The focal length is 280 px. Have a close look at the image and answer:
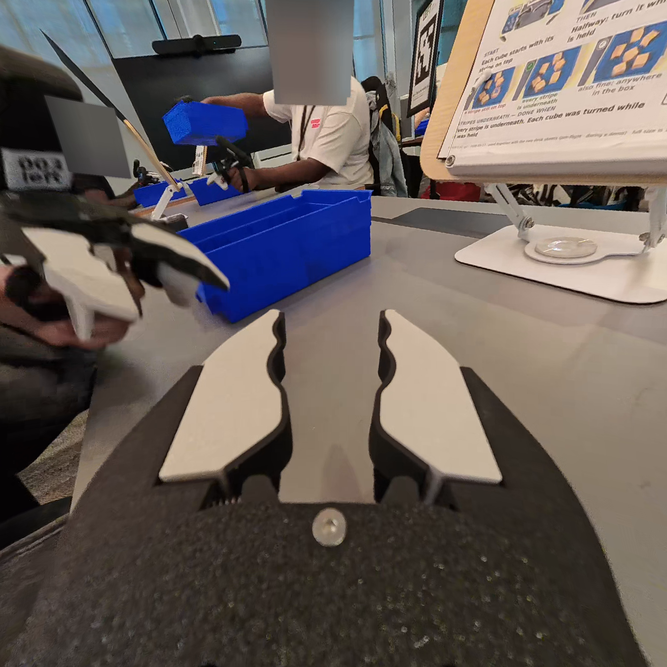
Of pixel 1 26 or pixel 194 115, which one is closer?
pixel 194 115

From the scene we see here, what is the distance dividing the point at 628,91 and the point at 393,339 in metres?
0.300

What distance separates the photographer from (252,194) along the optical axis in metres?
1.319

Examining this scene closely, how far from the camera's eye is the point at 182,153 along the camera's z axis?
319.3 centimetres

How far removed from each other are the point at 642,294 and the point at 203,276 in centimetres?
40.4

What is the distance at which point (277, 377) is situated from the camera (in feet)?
0.334

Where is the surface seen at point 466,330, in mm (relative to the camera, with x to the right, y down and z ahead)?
(135, -3, 284)

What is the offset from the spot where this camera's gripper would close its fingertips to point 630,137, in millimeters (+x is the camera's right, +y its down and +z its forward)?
(228, -141, 71)

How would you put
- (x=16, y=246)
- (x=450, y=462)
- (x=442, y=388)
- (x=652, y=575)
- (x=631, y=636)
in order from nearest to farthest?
(x=631, y=636)
(x=450, y=462)
(x=442, y=388)
(x=652, y=575)
(x=16, y=246)

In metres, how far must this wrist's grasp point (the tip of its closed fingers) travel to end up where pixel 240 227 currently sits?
0.460

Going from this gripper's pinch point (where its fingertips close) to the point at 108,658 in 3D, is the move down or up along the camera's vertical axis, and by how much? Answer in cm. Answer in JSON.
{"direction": "down", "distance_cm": 5.2}

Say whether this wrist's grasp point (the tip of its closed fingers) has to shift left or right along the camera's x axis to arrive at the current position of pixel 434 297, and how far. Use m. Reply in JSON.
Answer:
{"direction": "right", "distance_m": 0.125}

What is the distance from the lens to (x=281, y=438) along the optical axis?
7.1 cm

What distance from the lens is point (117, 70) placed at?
269.8cm

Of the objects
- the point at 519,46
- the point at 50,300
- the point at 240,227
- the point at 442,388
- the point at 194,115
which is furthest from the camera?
the point at 194,115

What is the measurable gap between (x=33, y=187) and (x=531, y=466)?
1.079 feet

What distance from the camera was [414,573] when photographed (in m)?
0.044

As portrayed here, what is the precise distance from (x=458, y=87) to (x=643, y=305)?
0.313m

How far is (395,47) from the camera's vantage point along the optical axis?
16.059 feet

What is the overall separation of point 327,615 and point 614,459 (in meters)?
0.211

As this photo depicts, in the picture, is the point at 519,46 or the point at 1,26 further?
the point at 1,26

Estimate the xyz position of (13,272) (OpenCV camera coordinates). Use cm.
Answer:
(-19.0, -3.6, 16.6)

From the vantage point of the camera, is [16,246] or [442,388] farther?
[16,246]

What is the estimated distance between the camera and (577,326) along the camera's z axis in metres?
0.258

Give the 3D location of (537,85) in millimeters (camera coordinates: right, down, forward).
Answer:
(194, -235, 265)

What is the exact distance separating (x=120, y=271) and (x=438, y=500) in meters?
0.278

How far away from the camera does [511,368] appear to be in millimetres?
234
